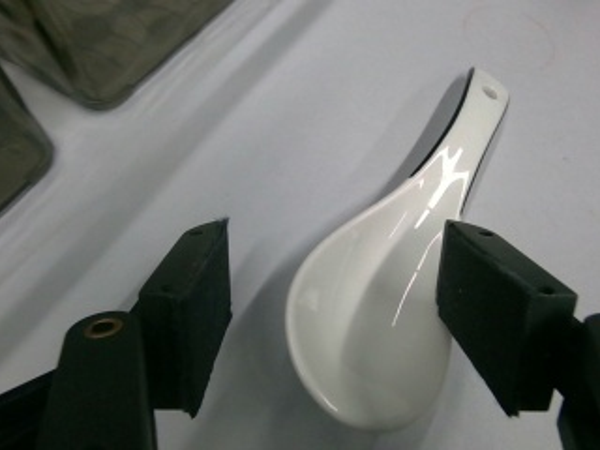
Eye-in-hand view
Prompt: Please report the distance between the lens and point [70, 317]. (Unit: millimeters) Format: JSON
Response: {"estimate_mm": 105}

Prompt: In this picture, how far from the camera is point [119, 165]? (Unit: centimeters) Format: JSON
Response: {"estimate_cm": 12.6}

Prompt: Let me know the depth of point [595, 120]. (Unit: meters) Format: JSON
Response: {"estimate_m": 0.153}

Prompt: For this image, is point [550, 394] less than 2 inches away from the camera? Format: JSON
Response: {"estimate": false}

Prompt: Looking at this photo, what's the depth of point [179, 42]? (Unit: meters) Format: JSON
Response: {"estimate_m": 0.142}

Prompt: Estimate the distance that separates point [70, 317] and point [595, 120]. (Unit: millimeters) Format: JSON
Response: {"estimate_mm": 189}

